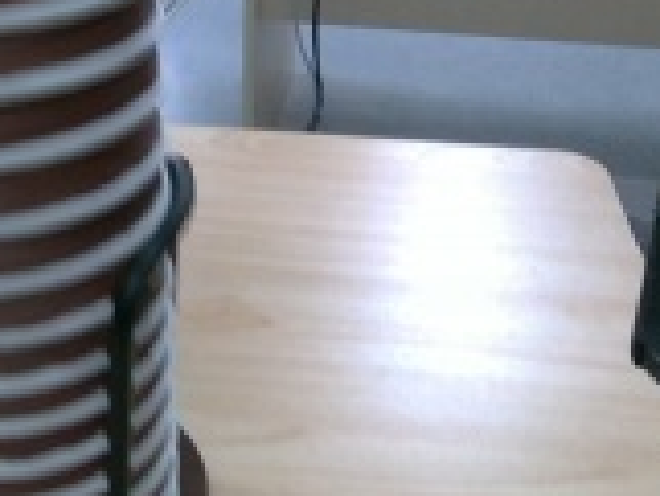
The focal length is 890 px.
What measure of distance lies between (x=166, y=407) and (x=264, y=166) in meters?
0.275

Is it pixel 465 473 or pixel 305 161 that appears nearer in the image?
pixel 465 473

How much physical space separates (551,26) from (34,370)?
158.0cm

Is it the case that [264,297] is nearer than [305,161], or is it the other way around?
[264,297]

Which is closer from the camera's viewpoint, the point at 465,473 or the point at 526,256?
the point at 465,473

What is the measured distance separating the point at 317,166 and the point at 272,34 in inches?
50.81

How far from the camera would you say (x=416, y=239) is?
454 millimetres

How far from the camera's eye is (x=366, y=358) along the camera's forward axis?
37.7 centimetres

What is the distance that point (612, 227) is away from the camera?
1.554 feet

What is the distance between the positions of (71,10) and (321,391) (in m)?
0.221

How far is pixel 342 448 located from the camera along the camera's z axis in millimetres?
334

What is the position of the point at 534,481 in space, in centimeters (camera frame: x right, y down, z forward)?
(6.9, 8.0, 32.8)

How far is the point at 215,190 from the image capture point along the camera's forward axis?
1.596 ft

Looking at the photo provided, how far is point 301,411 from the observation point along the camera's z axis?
0.348 meters

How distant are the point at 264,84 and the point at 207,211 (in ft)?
4.501

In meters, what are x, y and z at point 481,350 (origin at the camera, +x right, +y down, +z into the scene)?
(0.061, 0.042, 0.387)

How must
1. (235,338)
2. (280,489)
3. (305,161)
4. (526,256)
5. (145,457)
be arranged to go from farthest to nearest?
(305,161), (526,256), (235,338), (280,489), (145,457)

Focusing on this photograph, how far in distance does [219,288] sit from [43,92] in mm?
242

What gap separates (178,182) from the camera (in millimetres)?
234

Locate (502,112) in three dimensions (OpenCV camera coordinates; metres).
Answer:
(0.408, -0.330, 2.203)

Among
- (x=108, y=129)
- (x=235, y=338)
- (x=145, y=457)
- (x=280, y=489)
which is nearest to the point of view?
(x=108, y=129)

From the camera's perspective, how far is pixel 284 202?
0.478m

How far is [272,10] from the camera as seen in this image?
168.6cm
